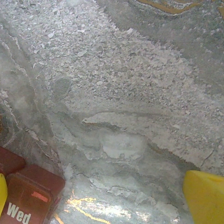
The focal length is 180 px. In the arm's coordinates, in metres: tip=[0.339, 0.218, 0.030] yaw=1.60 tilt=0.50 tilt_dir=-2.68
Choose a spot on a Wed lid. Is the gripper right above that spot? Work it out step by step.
Wed lid: pixel (23, 209)
Where the gripper would land: (100, 172)
Error right in the image ≈ -0.035 m
Error up in the image ≈ -0.013 m
Image right, in the arm's axes = (cos(yaw), sin(yaw)) = (cos(1.60), sin(1.60)) = (-0.029, 1.000)
Image up, in the arm's axes = (-sin(yaw), cos(yaw)) = (-1.000, -0.029)
Move = error right * image right + error up * image up = -0.035 * (-0.029, 1.000) + (-0.013) * (-1.000, -0.029) = (0.014, -0.035) m
Target = tip + move = (0.339, 0.218) + (0.014, -0.035) = (0.353, 0.183) m
Length of the move = sqrt(0.014^2 + (-0.035)^2) = 0.038 m
Lined up (within 0.02 m)? 0.038 >= 0.02, so no
